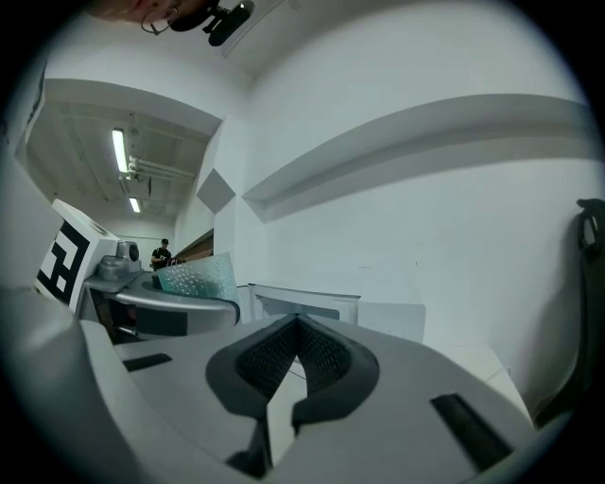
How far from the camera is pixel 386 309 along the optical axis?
160mm

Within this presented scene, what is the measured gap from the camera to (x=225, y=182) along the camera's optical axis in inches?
27.94

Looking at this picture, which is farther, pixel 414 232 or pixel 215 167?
pixel 215 167

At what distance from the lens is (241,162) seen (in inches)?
30.66

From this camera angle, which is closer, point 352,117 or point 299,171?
point 352,117

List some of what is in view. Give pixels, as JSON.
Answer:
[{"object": "bubble wrap", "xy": [196, 277]}]

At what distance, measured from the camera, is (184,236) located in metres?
2.290

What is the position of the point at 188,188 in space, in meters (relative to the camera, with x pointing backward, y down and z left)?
(-2.544, -1.171, 2.484)

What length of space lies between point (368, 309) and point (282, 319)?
13.5 centimetres

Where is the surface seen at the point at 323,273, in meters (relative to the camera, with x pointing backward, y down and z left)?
(-0.575, 0.130, -0.089)

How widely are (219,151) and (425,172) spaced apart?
97.9 cm

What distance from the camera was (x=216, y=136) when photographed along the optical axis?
75.7cm

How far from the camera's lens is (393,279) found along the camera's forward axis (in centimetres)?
40.8

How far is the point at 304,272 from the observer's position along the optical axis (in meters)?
0.638

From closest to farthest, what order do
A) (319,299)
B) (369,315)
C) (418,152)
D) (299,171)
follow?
1. (369,315)
2. (319,299)
3. (418,152)
4. (299,171)

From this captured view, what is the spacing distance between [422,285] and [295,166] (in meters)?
0.626

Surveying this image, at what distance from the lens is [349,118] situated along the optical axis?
365mm

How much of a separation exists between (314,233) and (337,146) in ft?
1.161
